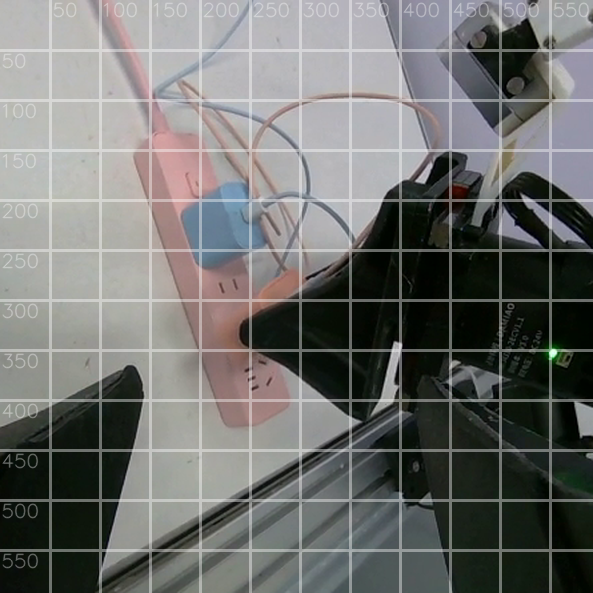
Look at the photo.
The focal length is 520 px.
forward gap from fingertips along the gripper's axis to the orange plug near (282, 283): 10.8 centimetres
